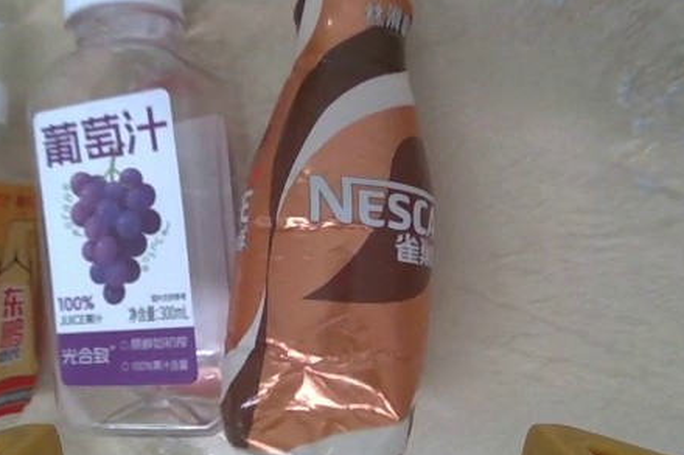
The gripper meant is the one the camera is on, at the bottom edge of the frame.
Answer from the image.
the grape-label bottle @ <122, 253> distance from fingertips:
119 millimetres.
gripper advance to level with the brown Nescafe bottle @ <338, 221>:
74 millimetres.
the brown Nescafe bottle @ <338, 221> left/right from fingers:
12 millimetres right.
wrist frame vert delta from the gripper's centerline to the brown Nescafe bottle @ <338, 221>:
4 millimetres up.
